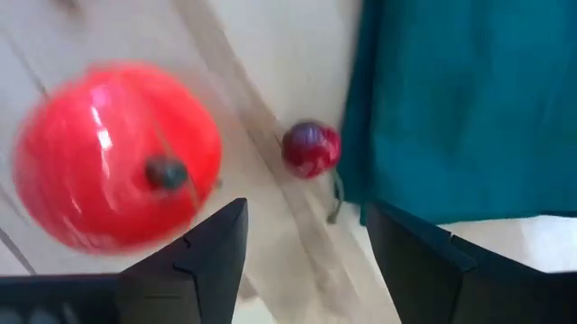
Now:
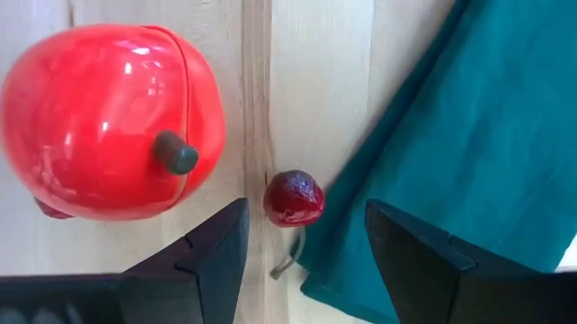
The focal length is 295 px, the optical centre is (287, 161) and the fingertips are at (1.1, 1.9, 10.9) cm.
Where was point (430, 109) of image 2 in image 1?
out of view
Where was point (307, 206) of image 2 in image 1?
[323, 151]
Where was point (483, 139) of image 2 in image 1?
out of view
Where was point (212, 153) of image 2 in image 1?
[213, 145]
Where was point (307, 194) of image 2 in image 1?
[319, 142]
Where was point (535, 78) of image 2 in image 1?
out of view
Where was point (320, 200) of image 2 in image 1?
[333, 141]
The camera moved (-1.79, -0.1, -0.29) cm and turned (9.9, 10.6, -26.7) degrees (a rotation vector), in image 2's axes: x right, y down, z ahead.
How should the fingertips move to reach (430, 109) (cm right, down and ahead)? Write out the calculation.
Same point in image 1: out of view, so can't triangulate
Depth ≈ 12.3 cm
Right of the camera = (x - centre x) · depth / focal length = (430 - 287) · 12.3 / 295 = 6.0 cm
Down from the camera = (y - centre y) · depth / focal length = (109 - 161) · 12.3 / 295 = -2.2 cm
From the fingertips = (right, down, depth) - fingertips = (6.0, -2.2, 12.3) - (1.1, 1.9, 10.9) = (4.9, -4.1, 1.4) cm
Is that point where the fingertips would close? no
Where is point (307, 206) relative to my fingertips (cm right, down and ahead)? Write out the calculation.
Same point in image 1: (323, 151)
Lens distortion: small
Without the rotation = (323, 151) rotated by (-9.9, -10.6, 26.7) degrees = (259, 205)
Shift in x = 259 - 307 = -48 px
Pixels from centre = 259 - 287 = -28 px
Depth = (focal length · move right - pixels from centre · move ahead) / shift = (295 · (-1.79) - (-28) · (-0.29)) / (-48) = (-528.05 - 8.12) / (-48) = -536.17 / (-48) = 11.2 cm
Right of the camera = (x - centre x) · depth / focal length = (307 - 287) · 11.2 / 295 = 0.8 cm
Down from the camera = (y - centre y) · depth / focal length = (206 - 161) · 11.2 / 295 = 1.7 cm
From the fingertips = (right, down, depth) - fingertips = (0.8, 1.7, 11.2) - (1.1, 1.9, 10.9) = (-0.3, -0.2, 0.3) cm
Is that point where the fingertips would close? yes
